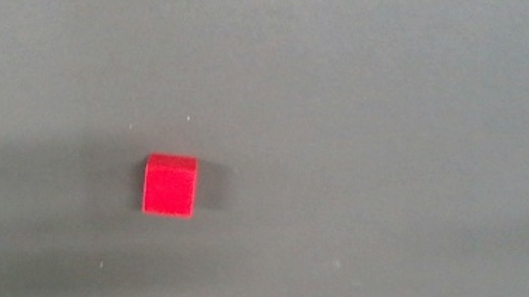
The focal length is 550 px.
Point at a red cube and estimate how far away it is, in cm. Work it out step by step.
Pixel: (169, 186)
Opposite edges: (166, 214), (173, 155)
Size in pixels = √((173 − 166)² + (214 − 155)²) = 59 px
Real size ≈ 4.3 cm
Depth = focal length × real size / size in pixels = 550 × 4.3 / 59 = 40.1 cm
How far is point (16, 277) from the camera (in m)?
0.445
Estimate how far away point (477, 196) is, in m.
0.422
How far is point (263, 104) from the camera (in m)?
0.399
